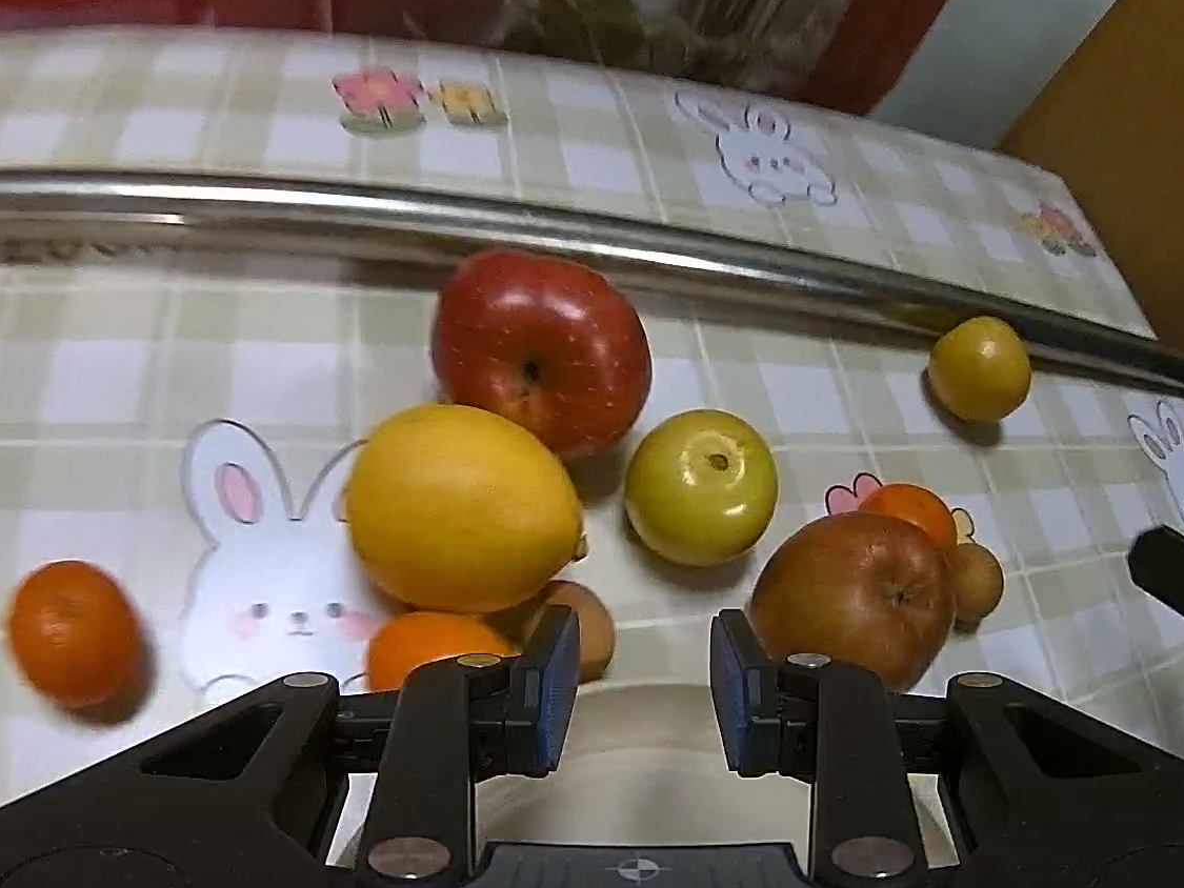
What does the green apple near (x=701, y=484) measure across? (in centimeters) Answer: That'd be about 4.6 cm.
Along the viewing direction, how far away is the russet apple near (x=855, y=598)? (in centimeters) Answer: Approximately 20.5 cm.
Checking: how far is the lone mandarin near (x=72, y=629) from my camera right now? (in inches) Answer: I'd say 5.7 in.
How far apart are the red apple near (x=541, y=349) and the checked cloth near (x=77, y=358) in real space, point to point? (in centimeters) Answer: My estimate is 15.5 cm.
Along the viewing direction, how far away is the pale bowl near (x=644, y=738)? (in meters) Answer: 0.202 m, roughly.
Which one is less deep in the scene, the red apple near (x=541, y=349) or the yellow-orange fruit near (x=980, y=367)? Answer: Should be the red apple.
